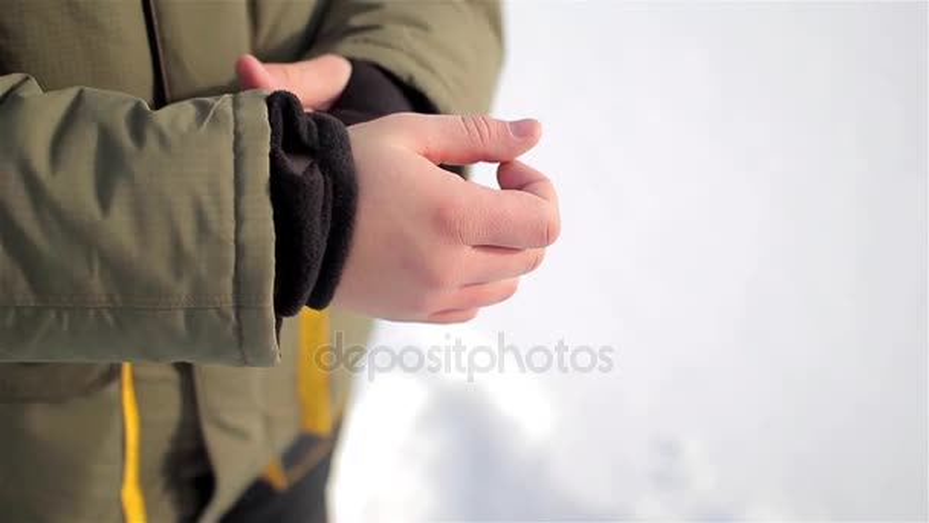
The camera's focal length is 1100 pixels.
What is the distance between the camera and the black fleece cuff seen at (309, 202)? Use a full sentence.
The camera sees the black fleece cuff seen at (309, 202) at a depth of 483 millimeters.
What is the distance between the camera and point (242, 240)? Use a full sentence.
The camera sees point (242, 240) at a depth of 476 millimeters.
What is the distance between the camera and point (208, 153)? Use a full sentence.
The camera sees point (208, 153) at a depth of 479 millimeters.
